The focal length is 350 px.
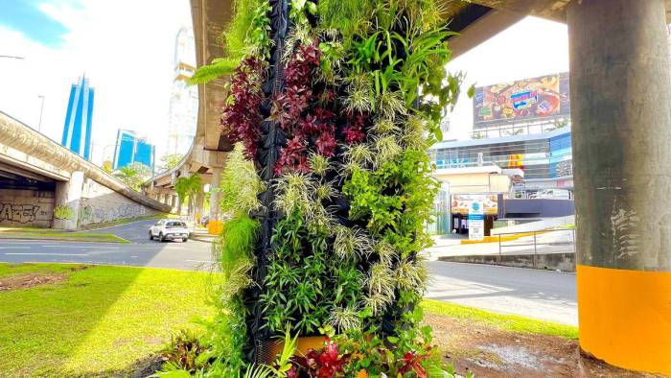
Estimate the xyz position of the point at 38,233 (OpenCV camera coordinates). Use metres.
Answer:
(-17.50, 2.63, 20.42)

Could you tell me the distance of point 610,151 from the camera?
4.00 metres

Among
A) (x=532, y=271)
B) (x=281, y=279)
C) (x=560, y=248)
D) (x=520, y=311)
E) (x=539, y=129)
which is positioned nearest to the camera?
(x=281, y=279)

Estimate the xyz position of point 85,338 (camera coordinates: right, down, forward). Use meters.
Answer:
(-2.80, 1.67, 3.88)

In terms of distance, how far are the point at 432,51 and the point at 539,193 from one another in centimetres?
3896

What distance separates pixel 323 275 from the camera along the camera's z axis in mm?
2350

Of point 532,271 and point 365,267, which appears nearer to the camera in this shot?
point 365,267

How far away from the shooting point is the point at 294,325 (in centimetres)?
228

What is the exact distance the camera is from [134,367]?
3104 mm

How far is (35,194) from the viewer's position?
27453 mm

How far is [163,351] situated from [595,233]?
4851 mm

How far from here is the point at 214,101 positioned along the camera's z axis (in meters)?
14.5

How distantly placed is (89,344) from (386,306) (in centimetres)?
334

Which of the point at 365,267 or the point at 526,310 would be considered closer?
the point at 365,267

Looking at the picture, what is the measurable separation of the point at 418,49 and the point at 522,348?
3914 mm

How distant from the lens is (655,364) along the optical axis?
365 cm

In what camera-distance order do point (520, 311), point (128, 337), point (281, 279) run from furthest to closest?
point (520, 311) → point (128, 337) → point (281, 279)

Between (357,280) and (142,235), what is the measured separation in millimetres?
26029

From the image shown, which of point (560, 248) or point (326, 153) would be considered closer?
point (326, 153)

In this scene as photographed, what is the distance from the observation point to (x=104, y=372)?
3.02m

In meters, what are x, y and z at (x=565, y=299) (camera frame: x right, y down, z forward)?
(5.33, 2.57, 8.05)

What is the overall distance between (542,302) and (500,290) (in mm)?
1380

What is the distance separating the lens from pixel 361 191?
2346 millimetres
